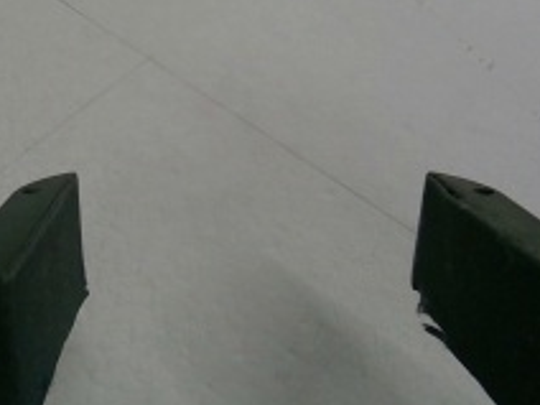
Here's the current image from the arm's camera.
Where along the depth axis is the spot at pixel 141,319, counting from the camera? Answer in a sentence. The spot at pixel 141,319 lies at roughly 12.5 cm from the camera.
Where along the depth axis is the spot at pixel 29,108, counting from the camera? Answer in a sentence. The spot at pixel 29,108 lies at roughly 15.3 cm from the camera.
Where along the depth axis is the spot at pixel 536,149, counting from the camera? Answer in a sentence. The spot at pixel 536,149 lies at roughly 17.0 cm from the camera.
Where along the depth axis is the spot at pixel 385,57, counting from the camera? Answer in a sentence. The spot at pixel 385,57 lies at roughly 18.3 cm from the camera.
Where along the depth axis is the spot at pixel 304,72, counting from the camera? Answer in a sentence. The spot at pixel 304,72 lies at roughly 17.4 cm from the camera.
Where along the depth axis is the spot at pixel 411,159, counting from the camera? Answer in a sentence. The spot at pixel 411,159 lies at roughly 16.1 cm from the camera.
